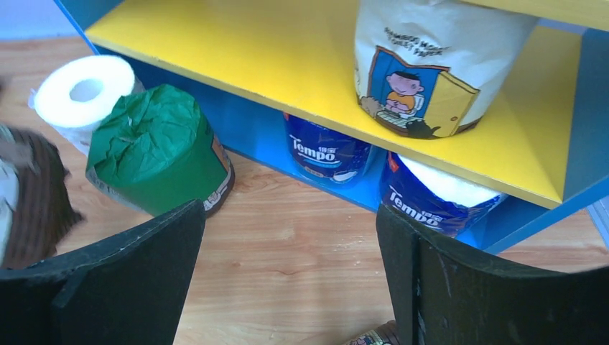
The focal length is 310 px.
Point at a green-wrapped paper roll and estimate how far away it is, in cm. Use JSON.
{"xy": [159, 159], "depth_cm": 28.1}
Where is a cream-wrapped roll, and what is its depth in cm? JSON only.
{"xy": [77, 96], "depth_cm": 34.4}
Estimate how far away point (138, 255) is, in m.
0.091
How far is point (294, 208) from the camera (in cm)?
37.9
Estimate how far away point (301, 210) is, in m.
0.377
